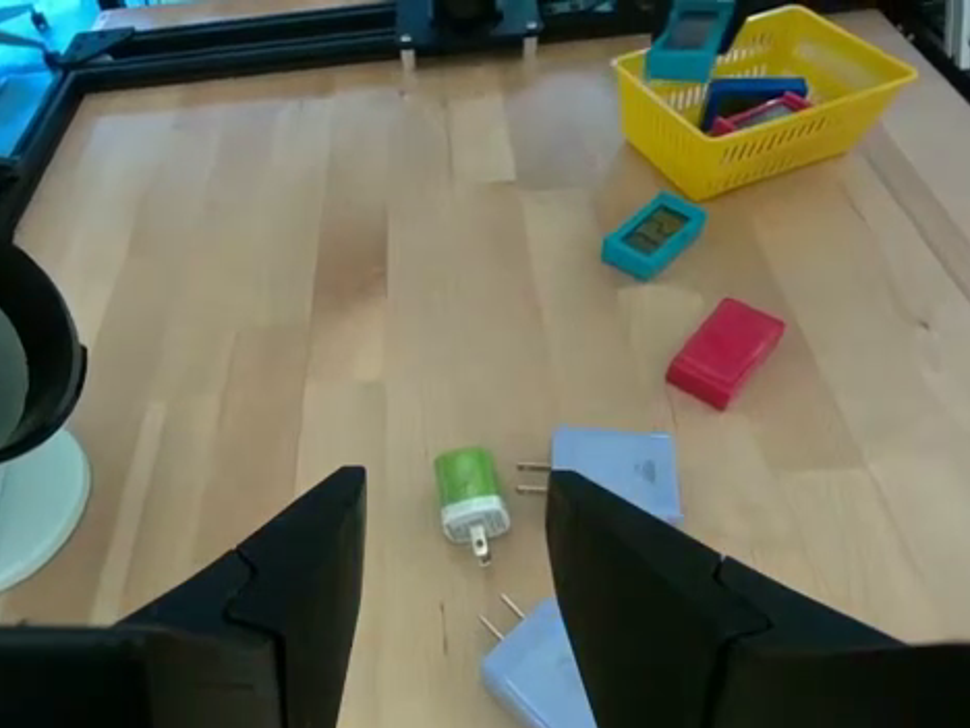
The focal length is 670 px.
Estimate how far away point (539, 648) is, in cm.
26.1
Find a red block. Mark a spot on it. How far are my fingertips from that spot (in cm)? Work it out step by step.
Where the fingertips would meet: pixel (454, 498), depth ≈ 11.0 cm
Red block: pixel (738, 334), depth ≈ 35.6 cm
Ahead = object depth - fingertip depth = 35.6 - 11.0 = 24.6 cm
Right of the fingertips ≈ 17.5 cm
Down from the fingertips ≈ -4.3 cm
Total distance = √(ahead² + right² + down²) = √(24.6² + 17.5² + (-4.3)²) = 30.5 cm
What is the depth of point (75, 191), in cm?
53.4
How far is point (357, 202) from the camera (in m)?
0.48
